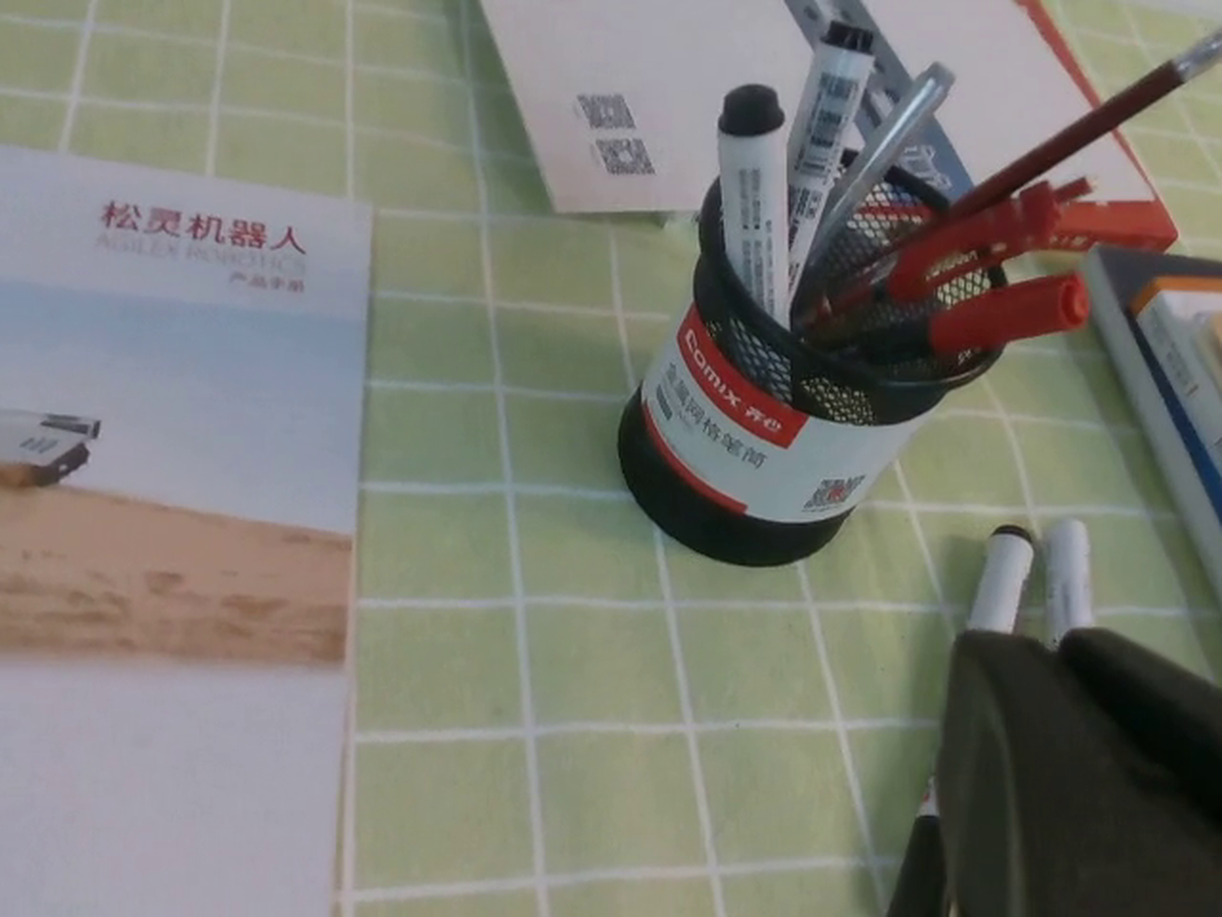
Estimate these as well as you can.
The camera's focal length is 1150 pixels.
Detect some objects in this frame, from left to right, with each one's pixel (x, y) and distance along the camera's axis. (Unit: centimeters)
book: [182, 356]; 35.8 cm
book: [619, 104]; 46.4 cm
black mesh pen holder: [745, 440]; 32.0 cm
white marker: [751, 140]; 27.3 cm
white marker: [842, 63]; 30.2 cm
silver pen: [930, 88]; 32.5 cm
red pen: [991, 319]; 29.5 cm
white marker: [1011, 553]; 37.9 cm
red pen: [1026, 222]; 31.3 cm
white marker: [1070, 606]; 37.6 cm
book: [1116, 277]; 47.9 cm
book: [1175, 316]; 44.2 cm

